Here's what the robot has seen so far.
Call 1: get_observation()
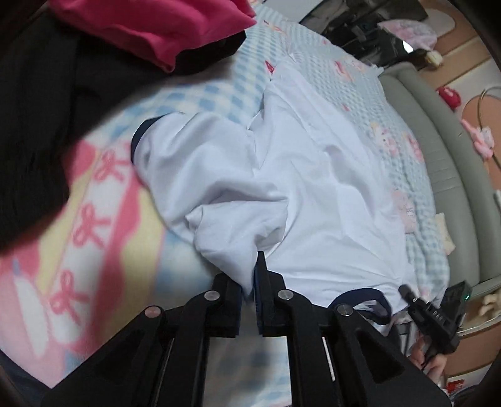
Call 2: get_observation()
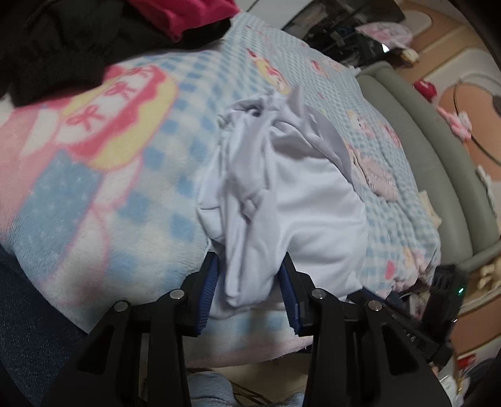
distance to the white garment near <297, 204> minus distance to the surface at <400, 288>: -0.197 metres
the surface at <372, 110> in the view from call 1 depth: 0.577 metres
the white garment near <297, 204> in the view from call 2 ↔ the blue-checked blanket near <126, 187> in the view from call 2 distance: 0.106 metres
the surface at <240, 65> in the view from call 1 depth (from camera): 0.210 metres
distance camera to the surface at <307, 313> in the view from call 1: 0.066 metres
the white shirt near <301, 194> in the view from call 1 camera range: 0.161 metres
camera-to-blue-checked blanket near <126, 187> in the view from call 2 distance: 0.079 metres
